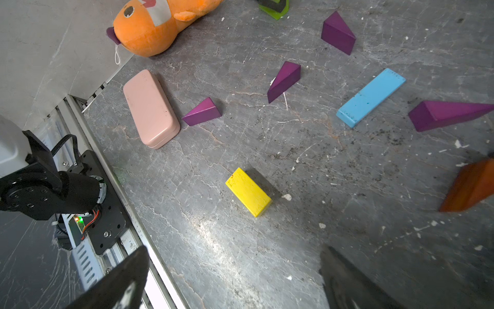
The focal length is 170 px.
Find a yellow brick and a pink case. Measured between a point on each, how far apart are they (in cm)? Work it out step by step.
Yellow brick: pixel (242, 186), depth ≈ 23.0 cm
Pink case: pixel (153, 115), depth ≈ 31.3 cm
Difference across the image ≈ 19.0 cm
Depth difference = 31.3 - 23.0 = 8.3 cm
Distance = sqrt(difference across the image^2 + depth difference^2) = sqrt(19.0^2 + 8.3^2) = 20.7 cm
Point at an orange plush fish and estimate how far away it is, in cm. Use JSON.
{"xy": [150, 22], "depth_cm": 32.9}
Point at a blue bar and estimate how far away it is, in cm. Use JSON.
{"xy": [388, 80], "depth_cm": 23.4}
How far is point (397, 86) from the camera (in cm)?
22.9
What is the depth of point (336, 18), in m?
0.270
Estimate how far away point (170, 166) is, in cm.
30.6
